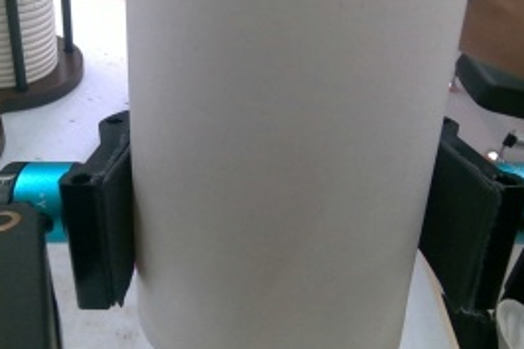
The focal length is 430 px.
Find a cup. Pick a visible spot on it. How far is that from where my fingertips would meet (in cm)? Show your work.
Where the fingertips would meet: pixel (273, 157), depth ≈ 11.2 cm
Cup: pixel (290, 125), depth ≈ 6.2 cm
Forward = object depth − fingertip depth = 6.2 − 11.2 = -5.0 cm
Right of the fingertips ≈ -0.2 cm
Down from the fingertips ≈ -0.8 cm
Total distance = √(forward² + right² + down²) = √((-5.0)² + (-0.2)² + (-0.8)²) = 5.1 cm
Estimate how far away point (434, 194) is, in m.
0.087
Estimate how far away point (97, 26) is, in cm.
41.2
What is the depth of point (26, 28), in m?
0.269
